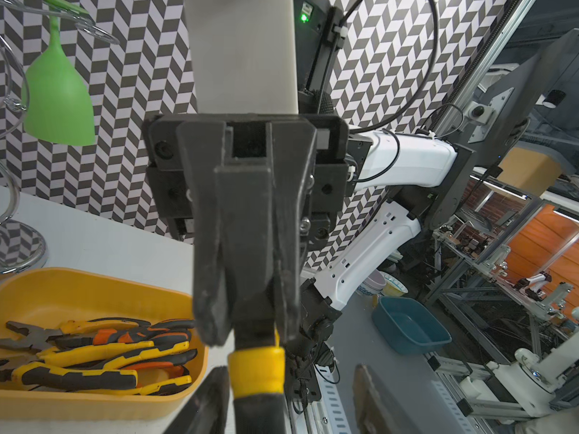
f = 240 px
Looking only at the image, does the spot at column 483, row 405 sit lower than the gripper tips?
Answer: Yes.
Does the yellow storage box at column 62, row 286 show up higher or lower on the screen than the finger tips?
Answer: The yellow storage box at column 62, row 286 is higher in the photo.
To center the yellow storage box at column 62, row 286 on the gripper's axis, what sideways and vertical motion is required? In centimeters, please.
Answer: In the end effector's frame, pointing the fingers straight at the yellow storage box at column 62, row 286 calls for a shift of 31.7 centimeters to the left and 13.6 centimeters down.
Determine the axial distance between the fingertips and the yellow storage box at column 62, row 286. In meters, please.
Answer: It's 0.220 meters.
